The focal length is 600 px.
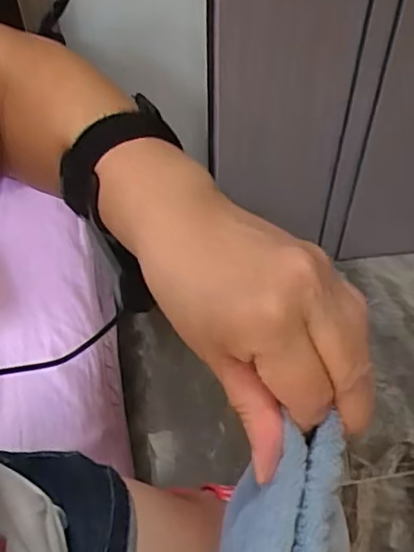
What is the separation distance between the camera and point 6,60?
32.8 centimetres

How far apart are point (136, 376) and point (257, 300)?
98.0 centimetres

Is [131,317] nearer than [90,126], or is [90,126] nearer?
[90,126]

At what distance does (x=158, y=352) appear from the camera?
116.0cm

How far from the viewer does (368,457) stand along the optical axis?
3.418 feet

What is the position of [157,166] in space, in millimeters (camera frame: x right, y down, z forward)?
(-23, -50, 274)

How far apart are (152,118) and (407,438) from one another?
918 mm

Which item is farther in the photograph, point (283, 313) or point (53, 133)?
point (53, 133)

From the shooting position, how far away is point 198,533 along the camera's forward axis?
56.5 centimetres

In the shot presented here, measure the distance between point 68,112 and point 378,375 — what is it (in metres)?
0.953

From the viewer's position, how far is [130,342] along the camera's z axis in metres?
1.194

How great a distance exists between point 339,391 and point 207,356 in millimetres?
52

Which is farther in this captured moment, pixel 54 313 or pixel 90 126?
pixel 54 313

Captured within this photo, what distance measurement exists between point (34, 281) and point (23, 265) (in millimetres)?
33

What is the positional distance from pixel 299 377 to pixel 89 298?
1.921 ft

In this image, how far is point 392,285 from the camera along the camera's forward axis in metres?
1.261

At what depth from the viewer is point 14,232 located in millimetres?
827

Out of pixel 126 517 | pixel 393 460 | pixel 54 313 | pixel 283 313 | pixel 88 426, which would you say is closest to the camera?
pixel 283 313

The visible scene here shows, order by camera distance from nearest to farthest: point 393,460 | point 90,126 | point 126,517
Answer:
point 90,126, point 126,517, point 393,460

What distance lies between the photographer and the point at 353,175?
4.788 ft

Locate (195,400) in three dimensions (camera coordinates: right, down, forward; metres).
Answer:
(-0.022, 0.229, 1.110)

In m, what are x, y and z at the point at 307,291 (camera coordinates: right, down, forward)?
(0.036, 0.006, 0.219)

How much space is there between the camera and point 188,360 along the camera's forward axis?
112.8 centimetres
